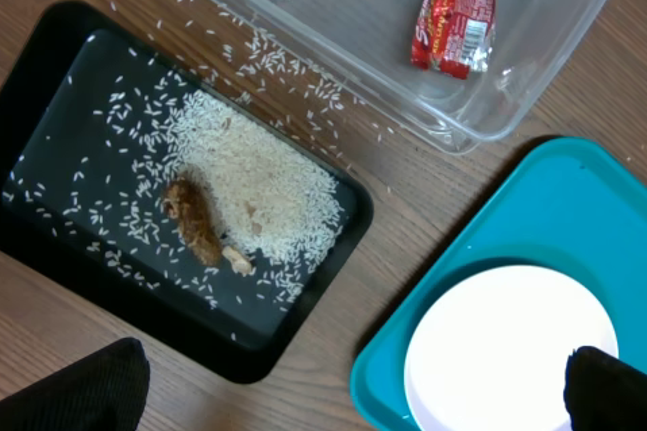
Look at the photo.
**Question:** relative position of the red wrapper wrt fingertips in gripper coords
No need to be exact. Answer in a sentence.
**Answer:** The red wrapper is 7 centimetres to the right, 6 centimetres up and 28 centimetres forward.

**Question:** If we only count the gripper's forward direction, how far is the black tray at 41,131 from the fingertips? No need to be exact. Tell me briefly.
**Answer:** Around 26 centimetres to go.

**Question:** How far is the white plate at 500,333 displaced sideways from the gripper fingers? No need to be exact. Tell me briefly.
**Answer:** Something like 12 centimetres to the right.

**Question:** How far laterally do the gripper fingers have to travel to be aligned with the teal tray at 572,219? No need to be exact. Answer in a sentence.
**Answer:** My estimate is 18 centimetres to the right.

**Question:** how far ahead along the gripper direction is the white plate
No need to be exact. Tell me briefly.
**Answer:** Roughly 23 centimetres ahead of the tips.

**Question:** Left/right offset of the black tray at 41,131 with respect to the end effector? No need to be exact. Tell me briefly.
**Answer:** Maybe 25 centimetres to the left.

